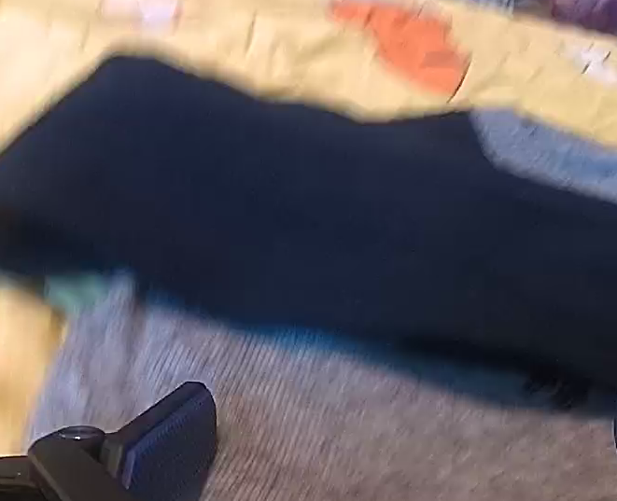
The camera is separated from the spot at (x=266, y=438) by 16.3 centimetres.
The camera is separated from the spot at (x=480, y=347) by 19.4 centimetres.
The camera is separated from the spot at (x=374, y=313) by 19.6 centimetres.
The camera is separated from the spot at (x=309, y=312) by 19.4 centimetres.
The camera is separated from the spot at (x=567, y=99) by 40.0 centimetres.
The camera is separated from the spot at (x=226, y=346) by 18.5 centimetres.
